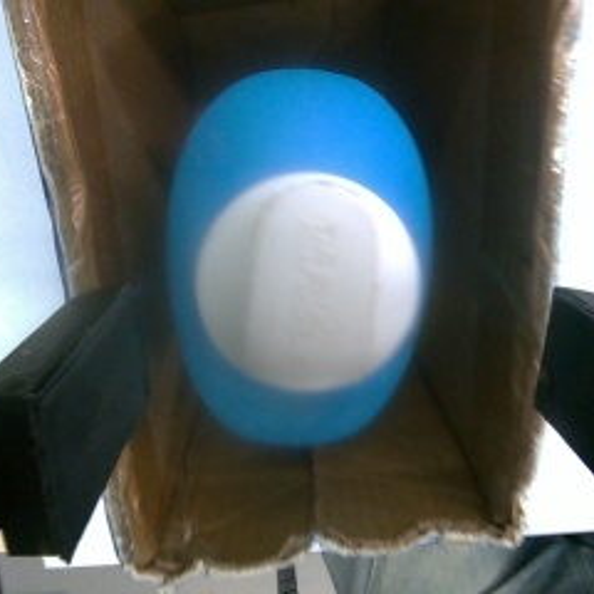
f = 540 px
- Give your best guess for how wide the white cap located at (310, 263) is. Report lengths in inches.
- Around 1.8 in, I'd say.
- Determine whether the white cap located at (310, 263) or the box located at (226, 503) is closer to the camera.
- That would be the white cap.
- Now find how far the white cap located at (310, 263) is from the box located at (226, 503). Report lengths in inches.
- It's about 2.9 in.
